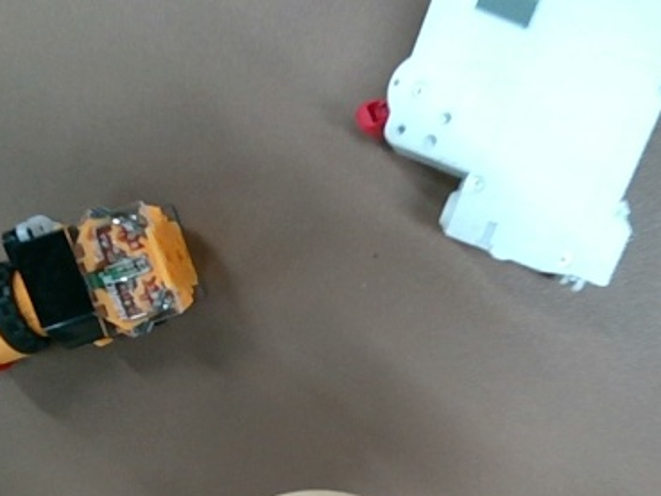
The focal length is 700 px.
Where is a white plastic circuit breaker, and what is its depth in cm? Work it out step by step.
Pixel: (532, 88)
Opposite edges: (420, 32), (648, 136)
Size in pixels = √((648 - 420)² + (136 - 32)²) = 251 px
Actual size ≈ 6.0 cm
Depth = focal length × actual size / size in pixels = 700 × 6.0 / 251 = 16.7 cm
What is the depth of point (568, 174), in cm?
16.8
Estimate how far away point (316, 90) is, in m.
0.202
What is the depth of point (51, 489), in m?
0.234
